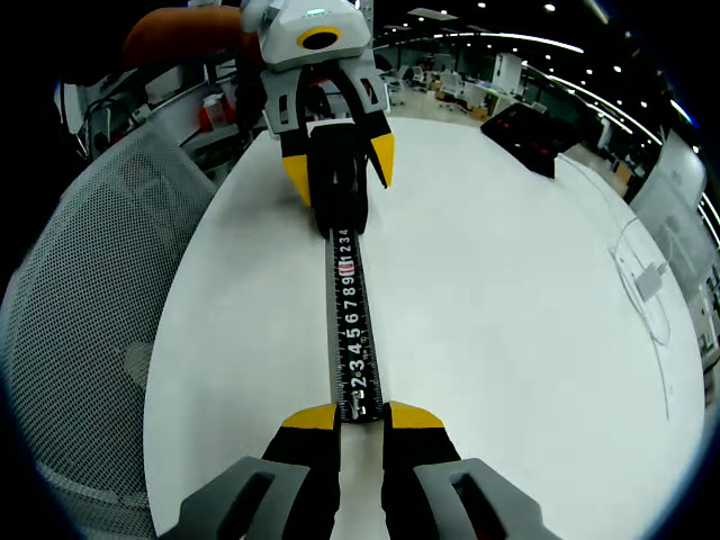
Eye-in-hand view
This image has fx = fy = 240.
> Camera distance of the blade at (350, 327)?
14.4 centimeters
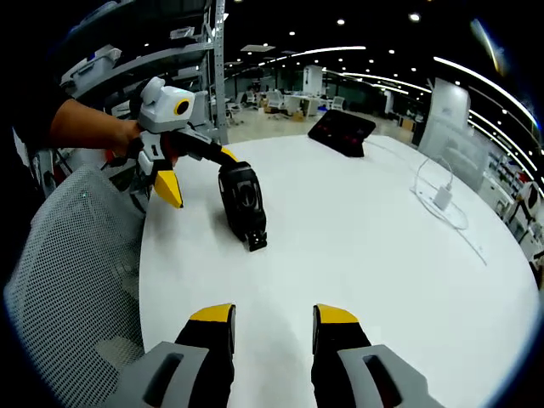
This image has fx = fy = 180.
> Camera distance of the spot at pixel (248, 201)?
22.0 centimeters
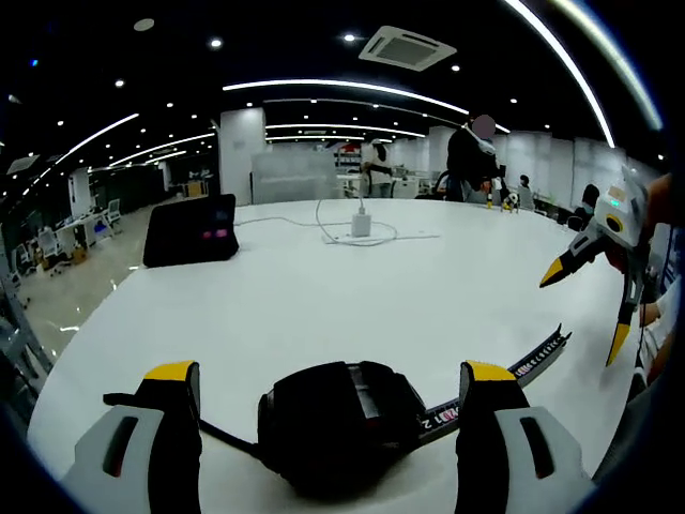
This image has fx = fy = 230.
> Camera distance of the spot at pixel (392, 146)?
516.0 centimeters
